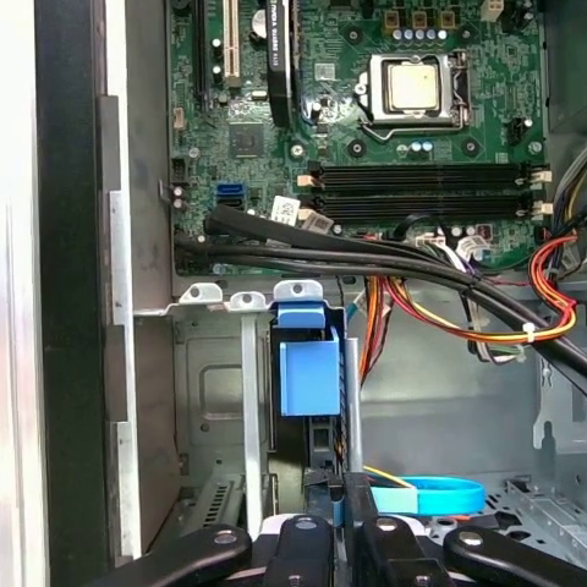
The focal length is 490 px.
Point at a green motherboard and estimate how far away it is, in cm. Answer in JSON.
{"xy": [225, 137], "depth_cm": 31.1}
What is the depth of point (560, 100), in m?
0.315
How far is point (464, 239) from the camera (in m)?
0.302
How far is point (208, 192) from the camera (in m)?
0.309
